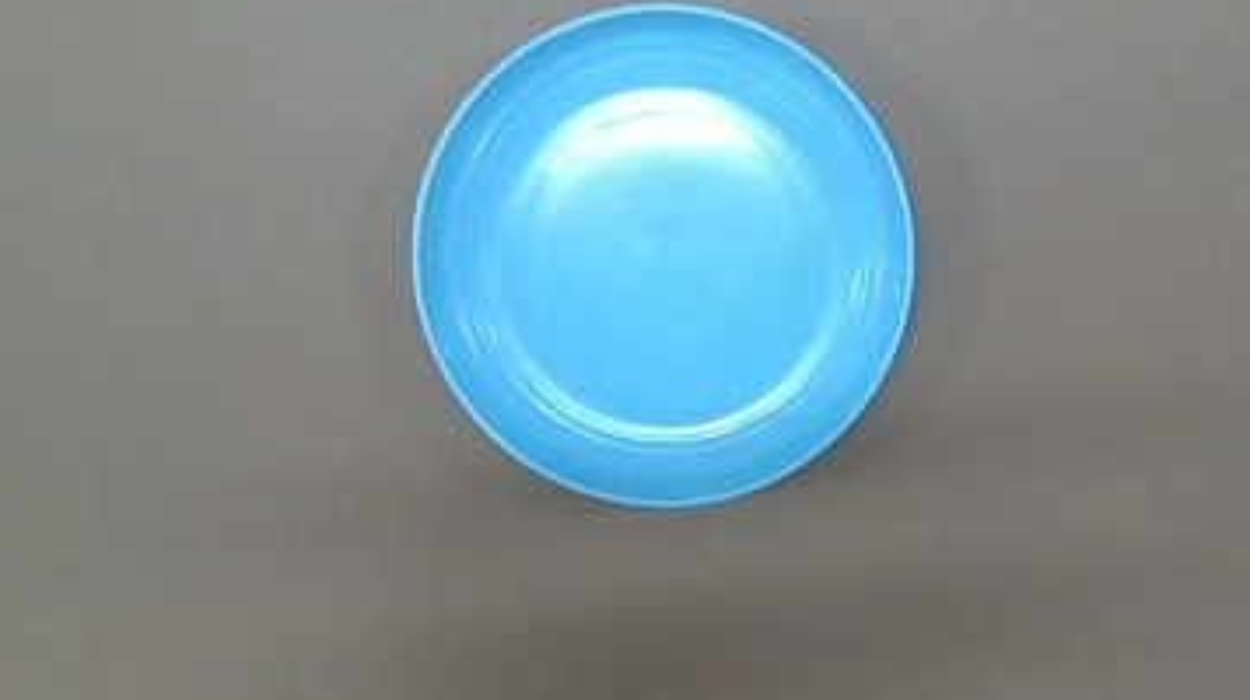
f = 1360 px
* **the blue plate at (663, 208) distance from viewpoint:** 55 centimetres
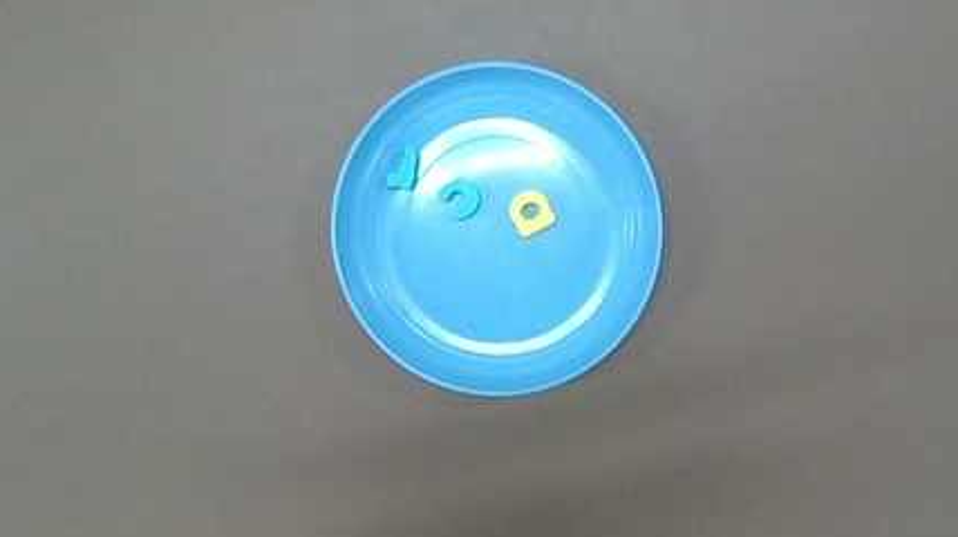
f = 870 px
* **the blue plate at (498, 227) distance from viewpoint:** 54 centimetres
